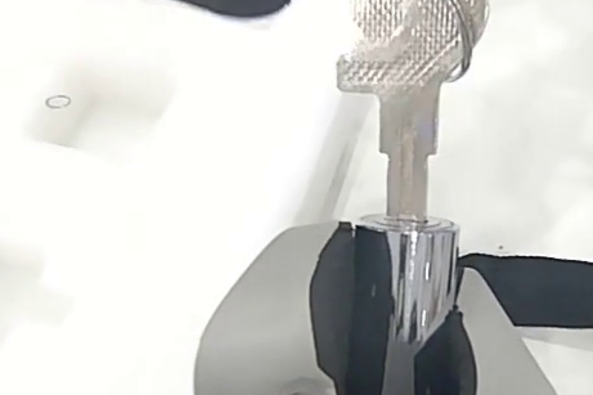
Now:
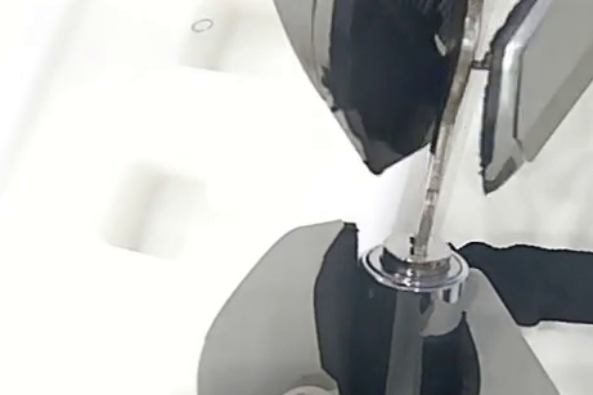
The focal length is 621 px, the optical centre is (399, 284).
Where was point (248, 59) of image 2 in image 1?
[106, 142]
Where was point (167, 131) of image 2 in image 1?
[1, 205]
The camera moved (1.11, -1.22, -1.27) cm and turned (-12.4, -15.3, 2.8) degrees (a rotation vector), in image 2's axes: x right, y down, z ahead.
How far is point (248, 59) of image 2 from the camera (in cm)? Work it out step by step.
In image 1: (106, 142)
Lens distortion: small
Corrected for the turn = (106, 142) rotated by (12.4, 15.3, -2.8) degrees = (268, 21)
Parallax in y = 21 - 59 = -38 px
Pixels from centre = 21 - 284 = -263 px
Depth = (focal length · move down - pixels from centre · move ahead) / parallax = (621 · (-1.22) - (-263) · (-1.27)) / (-38) = (-757.62 - 334.01) / (-38) = -1091.63 / (-38) = 28.7 cm
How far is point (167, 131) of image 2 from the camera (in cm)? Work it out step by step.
In image 1: (1, 205)
Lens distortion: too large to triangulate
Estimated depth ≈ 27.6 cm
